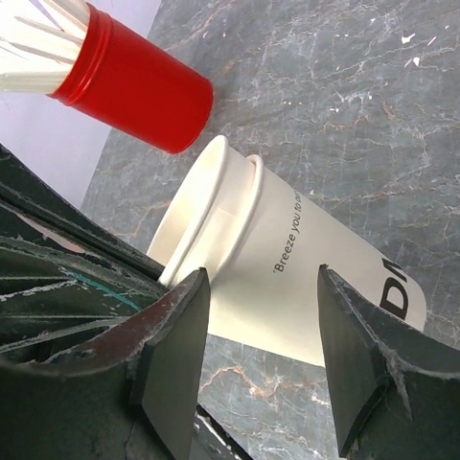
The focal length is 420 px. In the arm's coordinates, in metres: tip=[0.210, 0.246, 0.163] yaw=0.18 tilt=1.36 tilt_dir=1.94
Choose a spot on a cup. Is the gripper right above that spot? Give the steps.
Cup: pixel (244, 229)
Where the gripper would land: (296, 288)
Gap right in the image ≈ -0.002 m
Gap up in the image ≈ 0.017 m
Image right, in the arm's axes = (cos(yaw), sin(yaw)) = (cos(0.18), sin(0.18)) = (0.984, 0.179)
Image up, in the arm's axes = (-sin(yaw), cos(yaw)) = (-0.179, 0.984)
Move = gap right × image right + gap up × image up = -0.002 × (0.984, 0.179) + 0.017 × (-0.179, 0.984) = (-0.005, 0.016) m
Goal = tip + move = (0.210, 0.246) + (-0.005, 0.016) = (0.205, 0.262) m
Distance to move = √((-0.005)² + 0.016²) = 0.017 m
Lined up (within 0.02 m)? 0.017 < 0.02, so yes
